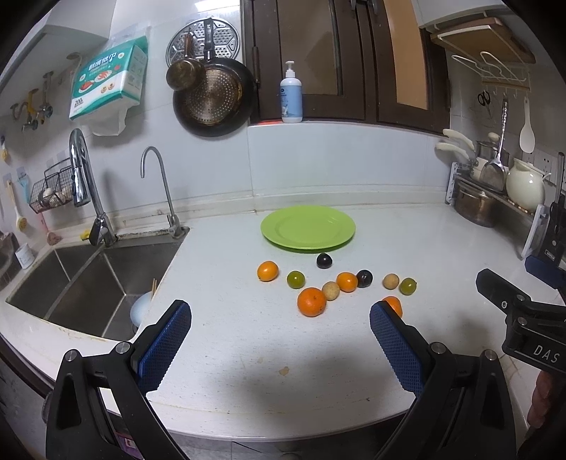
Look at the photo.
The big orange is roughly 4 centimetres across.
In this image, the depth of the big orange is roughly 28 centimetres.
